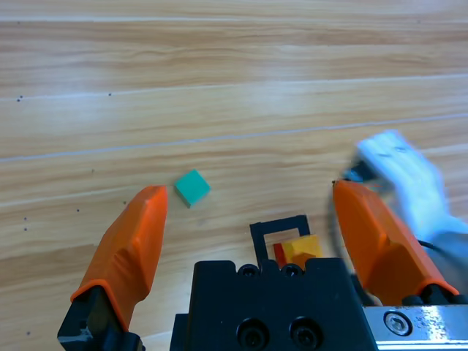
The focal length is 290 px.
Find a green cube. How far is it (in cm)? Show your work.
Location: (192, 186)
Opposite edges: (180, 197), (203, 178)
Size in pixels = sqrt((203 - 180)^2 + (197 - 178)^2) = 30 px
True size ≈ 4.4 cm
Distance from the camera = focal length * true size / size in pixels = 290 * 4.4 / 30 = 42.5 cm
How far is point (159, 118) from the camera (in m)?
0.49
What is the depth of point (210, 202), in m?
0.47
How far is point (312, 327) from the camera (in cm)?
6.4
